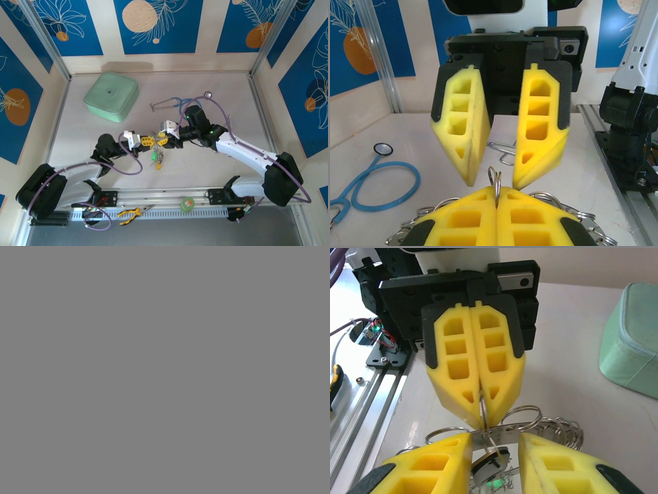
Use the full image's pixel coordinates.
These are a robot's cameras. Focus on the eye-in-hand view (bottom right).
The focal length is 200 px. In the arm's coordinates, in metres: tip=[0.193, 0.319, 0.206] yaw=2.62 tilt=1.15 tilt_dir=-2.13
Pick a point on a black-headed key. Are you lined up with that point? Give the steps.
Black-headed key: at (490, 465)
Where the gripper would land if lowered vertically: (494, 448)
Gap right in the picture ≈ -0.001 m
Gap up in the picture ≈ -0.006 m
Picture right, in the arm's axes = (cos(yaw), sin(yaw)) = (cos(2.62), sin(2.62)) = (-0.867, 0.498)
Picture up, in the arm's axes = (-sin(yaw), cos(yaw)) = (-0.498, -0.867)
Move = gap right × picture right + gap up × picture up = -0.001 × (-0.867, 0.498) + (-0.006) × (-0.498, -0.867) = (0.004, 0.005) m
Target = tip + move = (0.193, 0.319) + (0.004, 0.005) = (0.197, 0.324) m
Distance to move = √(0.004² + 0.005²) = 0.006 m
Lined up (within 0.02 m)? 0.006 < 0.02, so yes
